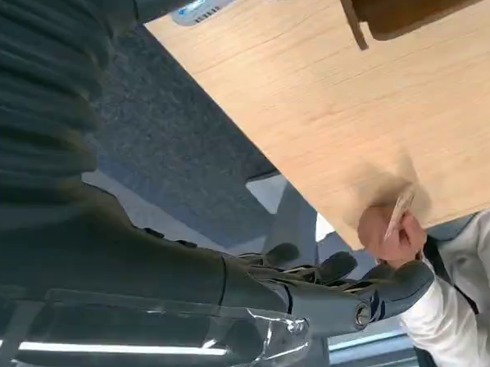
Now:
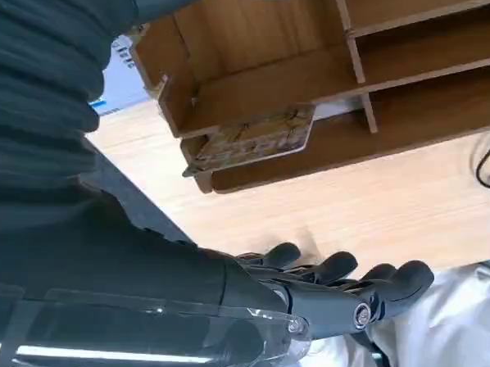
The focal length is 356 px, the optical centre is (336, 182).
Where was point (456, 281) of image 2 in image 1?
out of view
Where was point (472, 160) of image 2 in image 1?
out of view
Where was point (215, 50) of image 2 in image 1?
out of view
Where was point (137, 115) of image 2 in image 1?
[228, 22]
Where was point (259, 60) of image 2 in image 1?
out of view
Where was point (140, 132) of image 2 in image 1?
[231, 46]
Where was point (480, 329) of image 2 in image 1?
out of view
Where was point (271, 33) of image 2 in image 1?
out of view
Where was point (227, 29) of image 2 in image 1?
out of view
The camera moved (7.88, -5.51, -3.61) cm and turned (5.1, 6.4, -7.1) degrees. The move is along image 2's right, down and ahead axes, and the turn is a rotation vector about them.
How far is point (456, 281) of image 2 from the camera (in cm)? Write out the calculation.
Same point in image 1: out of view, so can't triangulate
Depth by eye ~ 91.9 cm
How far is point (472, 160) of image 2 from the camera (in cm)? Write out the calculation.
Same point in image 1: out of view, so can't triangulate
Depth by eye ~ 42.4 cm
